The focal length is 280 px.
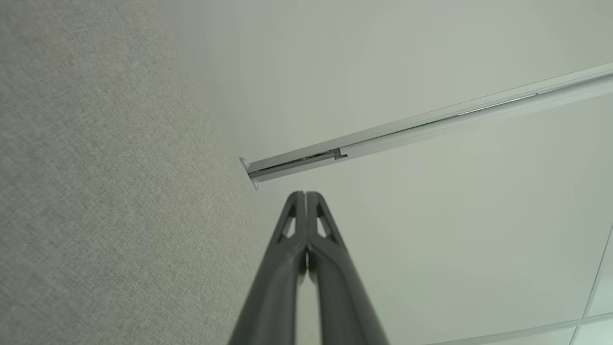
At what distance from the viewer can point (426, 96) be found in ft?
2.177

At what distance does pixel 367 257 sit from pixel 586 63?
2.498 feet

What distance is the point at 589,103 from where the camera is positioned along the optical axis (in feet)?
2.124

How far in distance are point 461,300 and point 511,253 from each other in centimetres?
27.1

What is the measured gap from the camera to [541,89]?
2.071 ft

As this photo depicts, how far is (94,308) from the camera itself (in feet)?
0.483

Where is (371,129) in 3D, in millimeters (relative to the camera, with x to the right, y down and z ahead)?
(167, -108, 709)

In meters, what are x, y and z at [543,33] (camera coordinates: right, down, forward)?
(0.517, -0.303, 0.585)

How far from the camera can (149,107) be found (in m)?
0.242

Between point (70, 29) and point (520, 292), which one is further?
point (520, 292)

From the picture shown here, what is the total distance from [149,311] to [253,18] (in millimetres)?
580

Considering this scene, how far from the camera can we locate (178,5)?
1.900 ft

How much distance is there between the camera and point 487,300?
1029mm

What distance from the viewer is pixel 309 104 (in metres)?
0.679

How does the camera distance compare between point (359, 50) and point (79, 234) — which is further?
point (359, 50)

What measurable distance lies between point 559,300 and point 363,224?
2.937 feet

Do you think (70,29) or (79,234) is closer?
(79,234)

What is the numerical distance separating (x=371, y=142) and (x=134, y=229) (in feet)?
2.037

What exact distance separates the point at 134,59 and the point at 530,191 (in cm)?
97.4

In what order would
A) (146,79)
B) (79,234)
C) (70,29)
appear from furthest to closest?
(146,79)
(70,29)
(79,234)

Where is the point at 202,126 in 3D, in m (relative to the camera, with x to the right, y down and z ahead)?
(-0.120, -0.054, 0.332)

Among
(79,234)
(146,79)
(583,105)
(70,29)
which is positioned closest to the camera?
(79,234)

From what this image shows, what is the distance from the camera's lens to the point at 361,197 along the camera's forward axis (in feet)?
2.651
